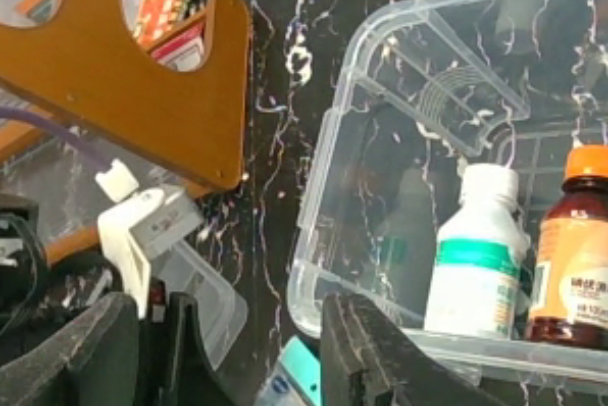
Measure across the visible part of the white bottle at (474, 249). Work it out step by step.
Physical size ≈ 4.2 cm
Edge pixels: (438, 243), (522, 258)
Apparent size = √((522 - 438)² + (258 - 243)²) = 85 px
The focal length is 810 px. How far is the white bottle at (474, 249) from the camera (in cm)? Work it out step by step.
Distance = focal length · physical size / apparent size = 810 · 4.2 / 85 = 40.0 cm
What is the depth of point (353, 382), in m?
0.11
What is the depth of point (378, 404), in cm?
9.3
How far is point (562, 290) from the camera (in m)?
0.36
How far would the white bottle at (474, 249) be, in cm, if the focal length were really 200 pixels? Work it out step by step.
Distance = focal length · physical size / apparent size = 200 · 4.2 / 85 = 9.9 cm
